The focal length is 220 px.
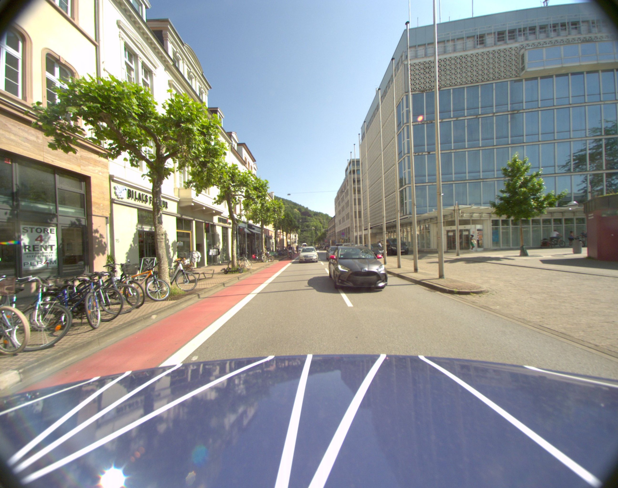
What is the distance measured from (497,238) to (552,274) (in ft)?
54.2

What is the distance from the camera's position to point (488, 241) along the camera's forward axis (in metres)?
22.8

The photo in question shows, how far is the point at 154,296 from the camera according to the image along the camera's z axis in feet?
23.5

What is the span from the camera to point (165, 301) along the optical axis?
6.45 metres

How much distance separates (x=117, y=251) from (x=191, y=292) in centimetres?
573

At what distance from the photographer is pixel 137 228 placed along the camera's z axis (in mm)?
11715

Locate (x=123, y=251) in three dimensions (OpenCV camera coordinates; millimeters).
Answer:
(-9120, 251, 10575)

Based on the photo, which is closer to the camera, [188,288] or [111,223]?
[188,288]

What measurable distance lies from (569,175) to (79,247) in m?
46.2

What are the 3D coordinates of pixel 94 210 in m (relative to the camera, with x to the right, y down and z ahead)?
(-9.24, -1.54, 9.31)

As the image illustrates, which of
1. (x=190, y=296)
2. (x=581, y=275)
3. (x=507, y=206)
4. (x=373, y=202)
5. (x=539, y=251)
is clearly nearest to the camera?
(x=190, y=296)

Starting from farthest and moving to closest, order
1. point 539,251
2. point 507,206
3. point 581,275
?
1. point 539,251
2. point 507,206
3. point 581,275

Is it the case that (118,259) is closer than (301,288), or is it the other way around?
(301,288)

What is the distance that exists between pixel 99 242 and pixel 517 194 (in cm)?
2434

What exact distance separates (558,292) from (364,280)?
18.9ft

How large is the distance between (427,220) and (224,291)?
25754mm

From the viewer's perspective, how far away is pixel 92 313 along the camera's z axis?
13.8 feet

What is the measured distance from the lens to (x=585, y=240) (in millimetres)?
12774

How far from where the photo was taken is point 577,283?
747 cm

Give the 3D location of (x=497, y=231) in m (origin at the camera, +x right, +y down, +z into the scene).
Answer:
(19.96, -1.62, 23.11)

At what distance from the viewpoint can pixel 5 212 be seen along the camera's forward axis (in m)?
6.73

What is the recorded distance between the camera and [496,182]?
2789cm
